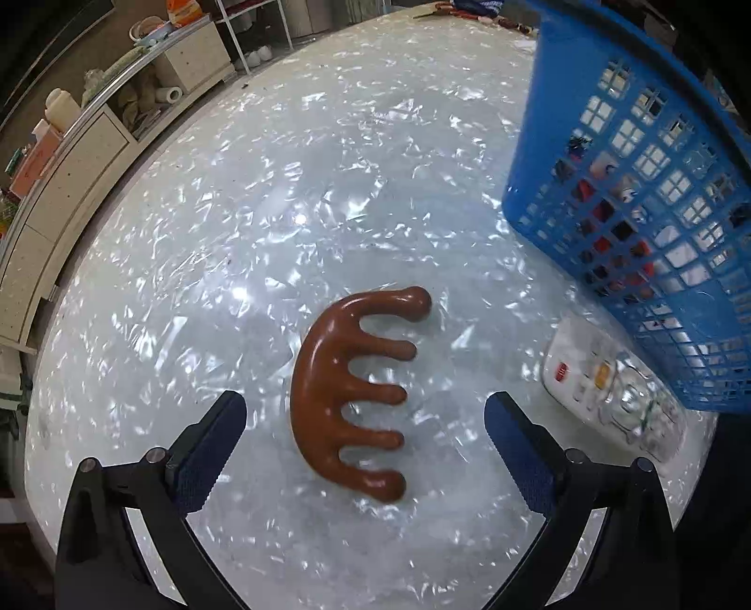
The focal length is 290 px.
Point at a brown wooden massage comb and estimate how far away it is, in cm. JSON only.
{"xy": [349, 391], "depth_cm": 12.8}
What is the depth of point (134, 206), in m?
0.19
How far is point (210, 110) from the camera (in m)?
0.21
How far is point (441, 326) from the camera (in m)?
0.14
